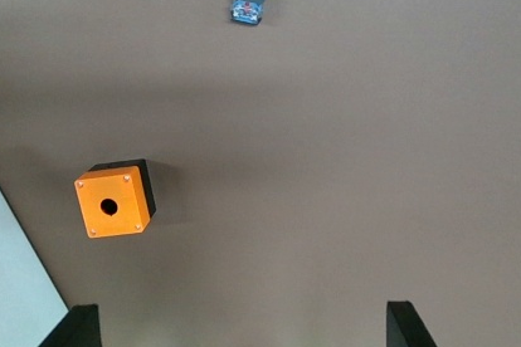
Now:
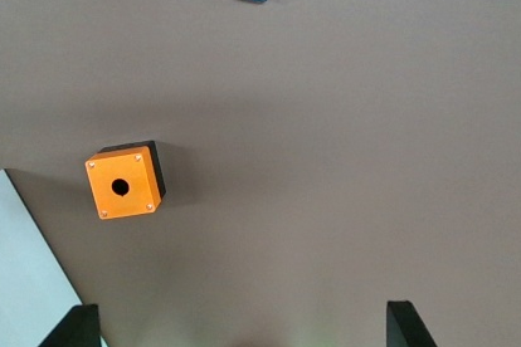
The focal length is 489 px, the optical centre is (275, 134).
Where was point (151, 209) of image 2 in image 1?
[139, 229]
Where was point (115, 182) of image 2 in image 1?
[103, 202]
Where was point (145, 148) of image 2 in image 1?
[134, 168]
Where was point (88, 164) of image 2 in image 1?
[78, 183]
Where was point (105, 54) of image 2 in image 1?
[97, 73]
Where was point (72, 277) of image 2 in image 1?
[62, 291]
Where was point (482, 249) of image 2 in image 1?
[472, 275]
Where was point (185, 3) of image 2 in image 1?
[178, 23]
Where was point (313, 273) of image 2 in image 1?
[302, 293]
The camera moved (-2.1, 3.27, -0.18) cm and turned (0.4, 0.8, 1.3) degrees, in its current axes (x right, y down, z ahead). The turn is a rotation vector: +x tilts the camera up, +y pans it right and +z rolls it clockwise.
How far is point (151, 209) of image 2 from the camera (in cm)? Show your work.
Same point in image 1: (139, 229)
Lens distortion: small
With the camera's turn undone = (139, 229) rotated by (-0.4, -0.8, -1.3) degrees = (134, 236)
Disparity in y = 236 − 209 = 27 px
Pixels from centre = 236 − 134 = 102 px
Depth = (focal length × move down − pixels from centre × move ahead) ÷ disparity = (489 × 3.27 − 102 × (-0.18)) ÷ 27 = (1599.03 − (-18.36)) ÷ 27 = 1617.39 ÷ 27 = 59.9 cm
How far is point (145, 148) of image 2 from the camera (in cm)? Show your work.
Same point in image 1: (134, 168)
Lens distortion: small
With the camera's turn undone = (134, 168) rotated by (-0.4, -0.8, -1.3) degrees = (127, 175)
Disparity in y = 175 − 148 = 27 px
Pixels from centre = 175 − 134 = 41 px
Depth = (focal length × move down − pixels from centre × move ahead) ÷ disparity = (489 × 3.27 − 41 × (-0.18)) ÷ 27 = (1599.03 − (-7.38)) ÷ 27 = 1606.41 ÷ 27 = 59.5 cm
